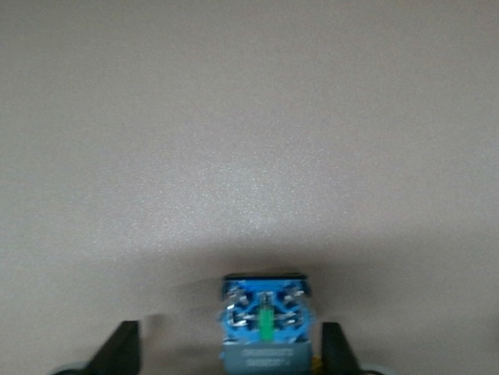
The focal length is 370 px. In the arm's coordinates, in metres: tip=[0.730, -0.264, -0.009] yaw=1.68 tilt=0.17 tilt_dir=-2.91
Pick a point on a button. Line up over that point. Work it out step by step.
Button: at (265, 336)
Spot straight below the gripper: (230, 335)
Offset right in the picture ≈ 0.016 m
Offset up in the picture ≈ 0.008 m
Picture right, in the arm's axes = (cos(yaw), sin(yaw)) = (cos(1.68), sin(1.68)) = (-0.109, 0.994)
Picture up, in the arm's axes = (-sin(yaw), cos(yaw)) = (-0.994, -0.109)
Move = offset right × picture right + offset up × picture up = 0.016 × (-0.109, 0.994) + 0.008 × (-0.994, -0.109) = (-0.010, 0.015) m
New position = tip + move = (0.730, -0.264) + (-0.010, 0.015) = (0.720, -0.249) m
Length of the move = √((-0.010)² + 0.015²) = 0.018 m
Lined up before moving (within 0.02 m)? 0.018 < 0.02, so yes
